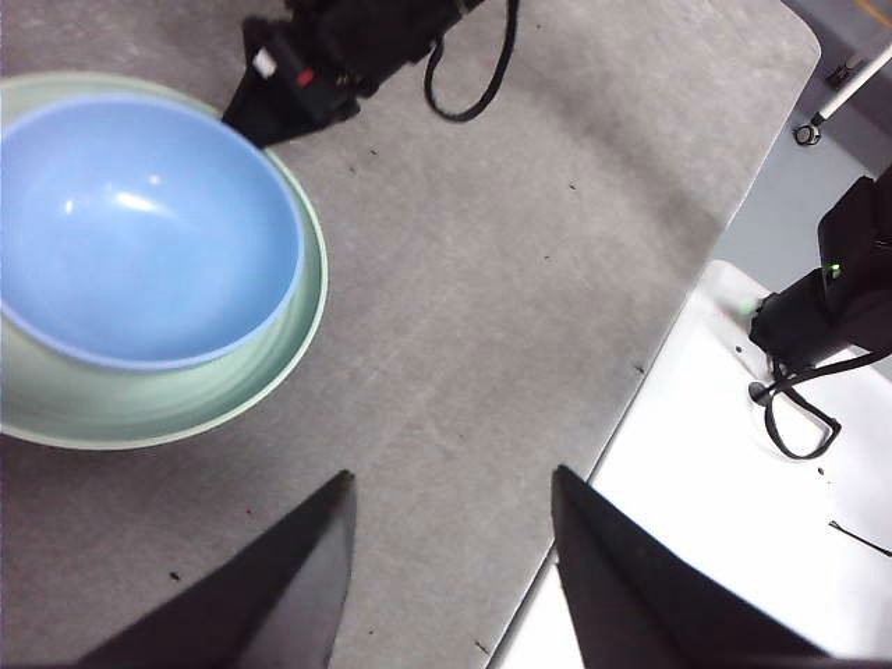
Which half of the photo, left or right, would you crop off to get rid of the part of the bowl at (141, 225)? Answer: Left
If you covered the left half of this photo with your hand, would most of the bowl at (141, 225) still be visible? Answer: No
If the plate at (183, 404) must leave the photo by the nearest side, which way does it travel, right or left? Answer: Left
